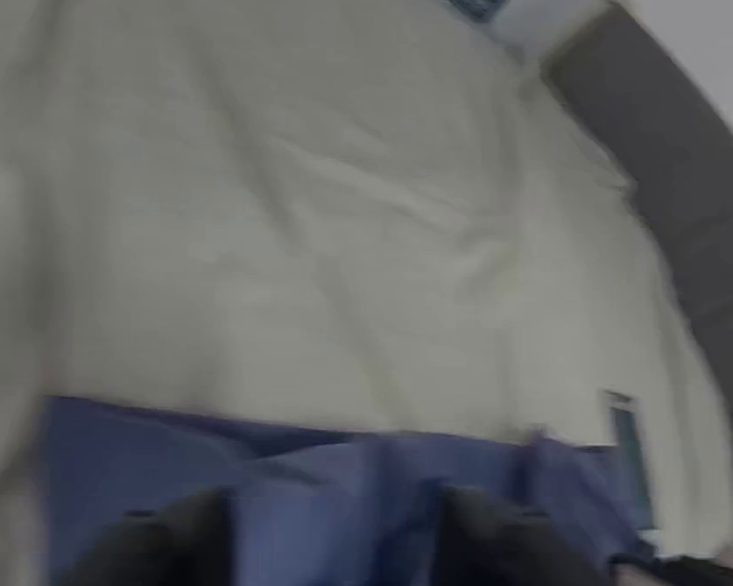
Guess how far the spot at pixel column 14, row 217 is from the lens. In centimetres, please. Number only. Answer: 20
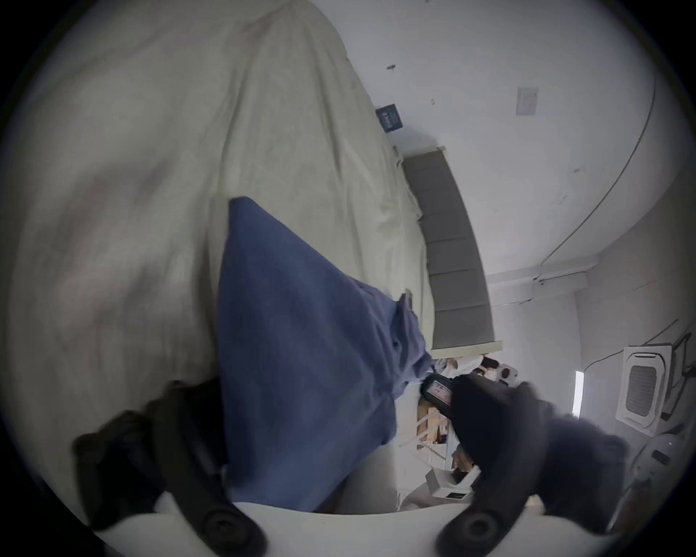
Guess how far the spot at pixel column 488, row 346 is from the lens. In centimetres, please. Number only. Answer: 72
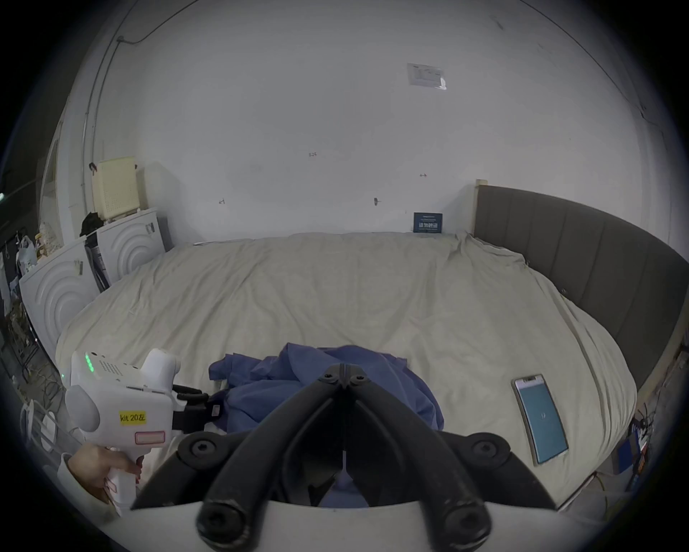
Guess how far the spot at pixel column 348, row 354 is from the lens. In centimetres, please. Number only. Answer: 26
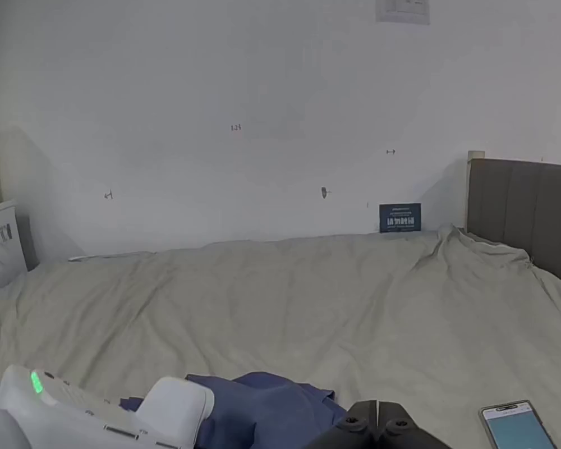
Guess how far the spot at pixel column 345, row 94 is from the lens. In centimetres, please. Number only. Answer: 118
